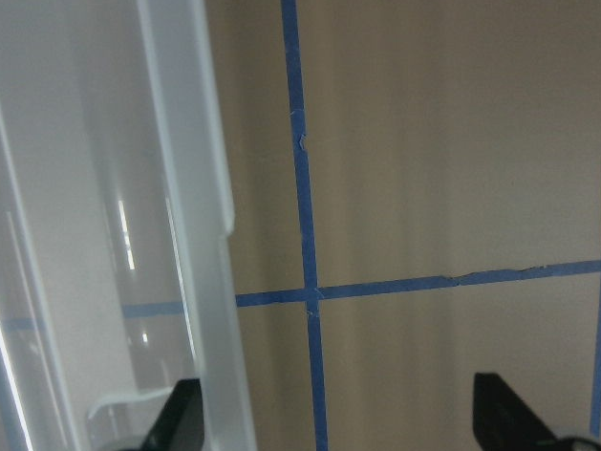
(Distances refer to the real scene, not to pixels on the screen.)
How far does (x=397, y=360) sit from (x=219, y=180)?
20.0cm

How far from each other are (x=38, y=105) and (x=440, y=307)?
324 mm

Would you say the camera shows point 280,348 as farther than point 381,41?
Yes

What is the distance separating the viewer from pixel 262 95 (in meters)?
0.306

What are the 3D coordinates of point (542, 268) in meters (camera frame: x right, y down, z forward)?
(0.191, 0.034, 0.350)

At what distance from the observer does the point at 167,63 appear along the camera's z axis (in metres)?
0.297

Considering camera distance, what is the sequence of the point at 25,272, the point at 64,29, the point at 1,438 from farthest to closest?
the point at 1,438 → the point at 25,272 → the point at 64,29

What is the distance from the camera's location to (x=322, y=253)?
0.334m

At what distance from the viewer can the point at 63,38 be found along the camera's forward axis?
0.948 ft

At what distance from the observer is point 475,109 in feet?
1.046

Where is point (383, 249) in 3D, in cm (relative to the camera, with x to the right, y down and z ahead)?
(6.3, 1.9, 33.7)

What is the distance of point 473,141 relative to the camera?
324 mm

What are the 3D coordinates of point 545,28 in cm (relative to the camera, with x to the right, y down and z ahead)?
(17.2, -13.9, 31.0)

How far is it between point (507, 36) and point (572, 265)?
184 mm

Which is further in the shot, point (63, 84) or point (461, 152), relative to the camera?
point (461, 152)

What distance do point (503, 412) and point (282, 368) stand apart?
0.812 ft

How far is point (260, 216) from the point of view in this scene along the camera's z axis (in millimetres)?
324

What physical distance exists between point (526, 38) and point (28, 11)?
0.335m

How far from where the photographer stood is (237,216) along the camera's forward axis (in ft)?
1.060

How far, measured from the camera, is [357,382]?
36.0 cm

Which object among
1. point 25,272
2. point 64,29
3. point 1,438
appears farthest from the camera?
point 1,438

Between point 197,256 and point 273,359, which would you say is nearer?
point 197,256
